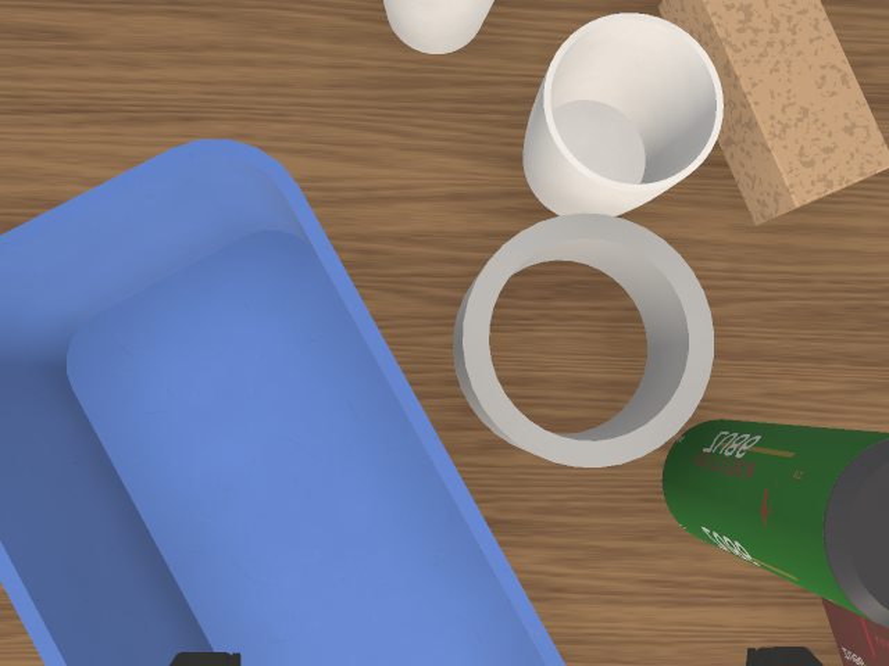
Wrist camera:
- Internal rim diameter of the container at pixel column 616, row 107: 6.0 centimeters
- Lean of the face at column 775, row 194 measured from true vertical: 0 degrees
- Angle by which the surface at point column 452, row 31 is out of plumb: 7 degrees
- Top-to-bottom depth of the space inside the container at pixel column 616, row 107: 6.7 centimeters
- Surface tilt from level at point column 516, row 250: 0 degrees
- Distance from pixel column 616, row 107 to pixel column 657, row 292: 9.1 centimeters
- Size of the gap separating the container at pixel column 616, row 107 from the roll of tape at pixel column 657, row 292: 0.4 centimeters
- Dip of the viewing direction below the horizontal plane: 84 degrees
